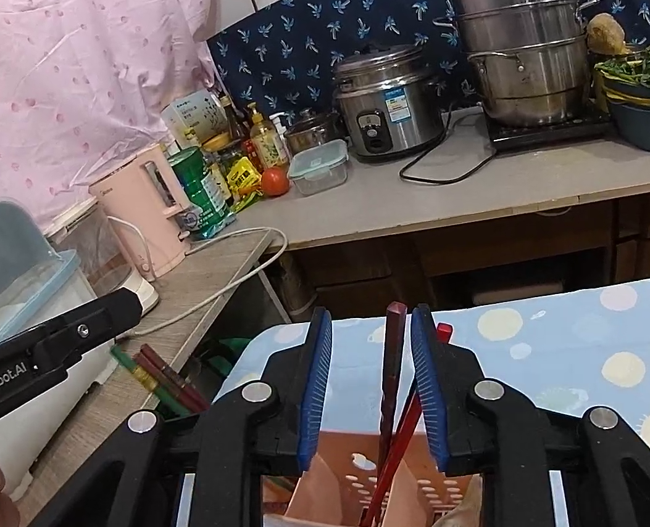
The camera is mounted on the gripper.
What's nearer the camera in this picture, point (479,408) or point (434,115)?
point (479,408)
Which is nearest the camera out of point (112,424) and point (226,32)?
point (112,424)
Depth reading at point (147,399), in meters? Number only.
0.443
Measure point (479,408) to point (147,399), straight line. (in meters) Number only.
0.482
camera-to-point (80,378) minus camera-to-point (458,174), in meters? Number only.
-0.258
